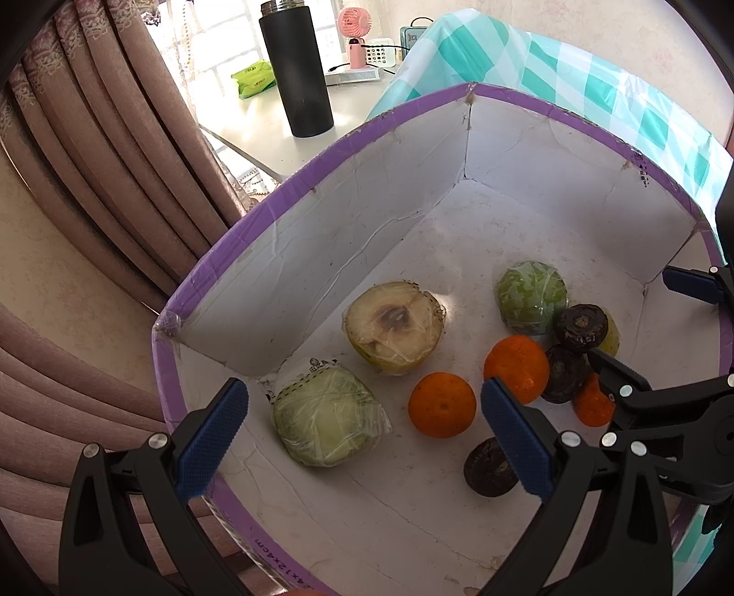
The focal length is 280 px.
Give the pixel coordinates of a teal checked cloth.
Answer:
[596, 77]

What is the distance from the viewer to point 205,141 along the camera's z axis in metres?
0.47

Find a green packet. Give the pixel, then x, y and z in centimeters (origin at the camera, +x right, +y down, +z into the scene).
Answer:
(252, 80), at (-29.9, -58.6, 53.1)

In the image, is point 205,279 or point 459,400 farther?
point 459,400

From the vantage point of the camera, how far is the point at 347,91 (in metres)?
0.45

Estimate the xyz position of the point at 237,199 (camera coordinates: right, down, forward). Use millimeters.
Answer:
(-329, -263, 642)

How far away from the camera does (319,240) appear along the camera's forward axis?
7.10 inches

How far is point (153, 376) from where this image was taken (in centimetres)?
42.5

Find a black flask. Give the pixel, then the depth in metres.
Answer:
[296,68], 0.263 metres

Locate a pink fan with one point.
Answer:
(356, 35)

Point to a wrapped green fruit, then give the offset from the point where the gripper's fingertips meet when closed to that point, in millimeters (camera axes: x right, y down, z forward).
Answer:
(532, 296), offset (116, -39, 43)

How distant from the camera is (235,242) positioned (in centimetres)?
12.9

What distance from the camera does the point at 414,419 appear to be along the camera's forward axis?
15.9 cm

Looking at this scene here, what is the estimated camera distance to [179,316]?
0.375 feet

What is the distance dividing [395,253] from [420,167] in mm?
80

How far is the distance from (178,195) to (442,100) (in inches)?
21.93

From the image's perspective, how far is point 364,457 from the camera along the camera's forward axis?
17.3 cm

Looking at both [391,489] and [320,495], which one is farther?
[391,489]

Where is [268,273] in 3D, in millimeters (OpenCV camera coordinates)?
(-57, -17, 158)

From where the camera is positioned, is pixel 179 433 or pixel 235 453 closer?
pixel 179 433

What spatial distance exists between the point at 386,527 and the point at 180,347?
0.16m

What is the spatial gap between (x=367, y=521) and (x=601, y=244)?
315 millimetres
